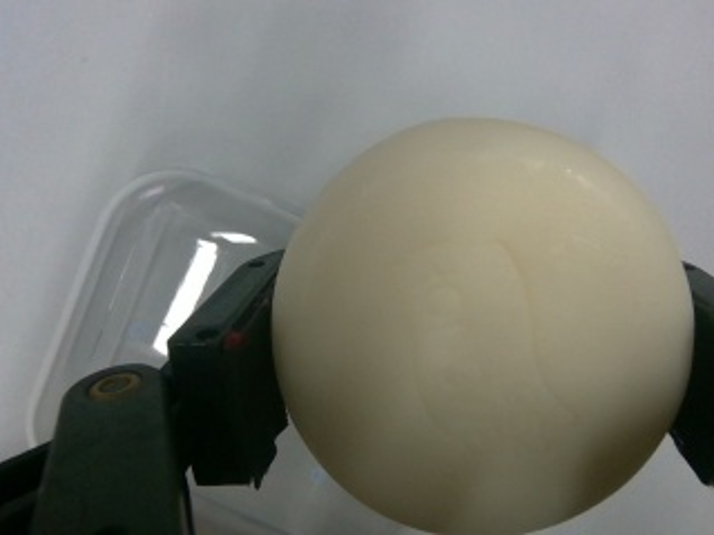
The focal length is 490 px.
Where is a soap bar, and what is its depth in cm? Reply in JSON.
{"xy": [483, 317], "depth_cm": 6.9}
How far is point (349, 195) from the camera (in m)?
0.072
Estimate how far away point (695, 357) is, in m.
0.078
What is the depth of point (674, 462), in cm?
15.2
